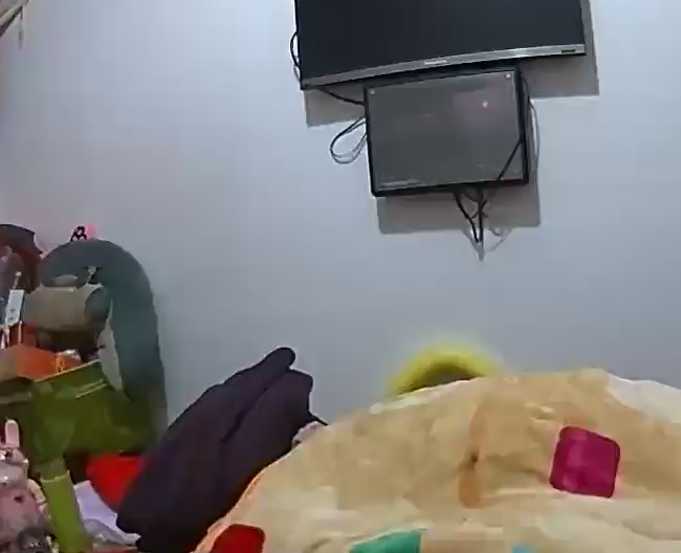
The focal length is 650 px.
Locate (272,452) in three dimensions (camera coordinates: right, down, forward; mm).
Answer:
(-111, 276, 1001)

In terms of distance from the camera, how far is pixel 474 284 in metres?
1.626

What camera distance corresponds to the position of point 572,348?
1.544 m

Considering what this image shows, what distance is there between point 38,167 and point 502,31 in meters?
1.603

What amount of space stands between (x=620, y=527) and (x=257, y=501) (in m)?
0.485

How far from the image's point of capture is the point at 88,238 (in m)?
2.010

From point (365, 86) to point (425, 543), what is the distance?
1.261 m

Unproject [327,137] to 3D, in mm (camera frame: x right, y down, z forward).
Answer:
(-42, -377, 1734)

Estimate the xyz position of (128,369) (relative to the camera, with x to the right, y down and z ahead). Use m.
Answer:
(-0.635, 0.251, 1.849)

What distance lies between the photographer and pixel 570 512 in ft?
2.182

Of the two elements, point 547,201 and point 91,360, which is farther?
point 91,360

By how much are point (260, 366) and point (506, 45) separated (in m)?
0.936

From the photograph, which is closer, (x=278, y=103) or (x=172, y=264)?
(x=278, y=103)

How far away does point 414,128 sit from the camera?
156.5 cm

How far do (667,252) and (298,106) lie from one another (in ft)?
3.404

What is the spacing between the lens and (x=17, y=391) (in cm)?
161.3

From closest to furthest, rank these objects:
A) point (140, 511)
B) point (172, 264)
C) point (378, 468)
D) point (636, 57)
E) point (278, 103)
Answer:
1. point (378, 468)
2. point (140, 511)
3. point (636, 57)
4. point (278, 103)
5. point (172, 264)

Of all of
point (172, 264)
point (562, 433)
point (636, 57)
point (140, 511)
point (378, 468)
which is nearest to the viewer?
point (562, 433)

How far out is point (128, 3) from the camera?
1.942 m

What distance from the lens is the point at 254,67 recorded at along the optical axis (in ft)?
5.880

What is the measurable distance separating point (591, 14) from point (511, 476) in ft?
3.995

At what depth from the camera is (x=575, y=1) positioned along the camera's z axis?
139.1cm
